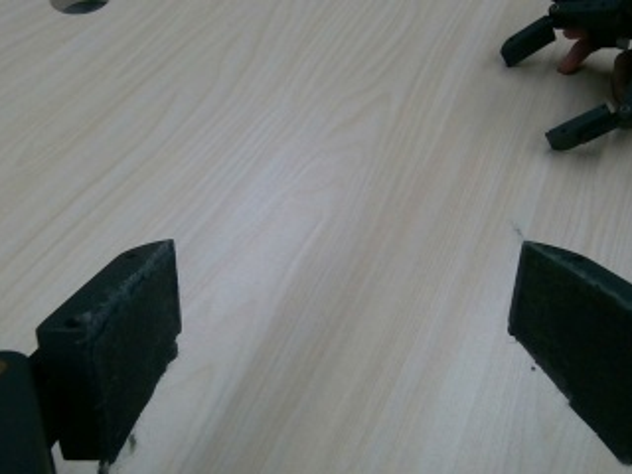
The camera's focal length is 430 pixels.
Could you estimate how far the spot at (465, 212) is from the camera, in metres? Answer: 0.288 m
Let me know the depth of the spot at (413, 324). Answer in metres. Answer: 0.246 m
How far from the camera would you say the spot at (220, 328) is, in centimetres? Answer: 23.4 cm
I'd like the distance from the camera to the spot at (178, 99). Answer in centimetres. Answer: 31.6 cm
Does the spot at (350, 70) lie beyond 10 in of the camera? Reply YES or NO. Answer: YES
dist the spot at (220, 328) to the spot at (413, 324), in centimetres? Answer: 10.9 cm
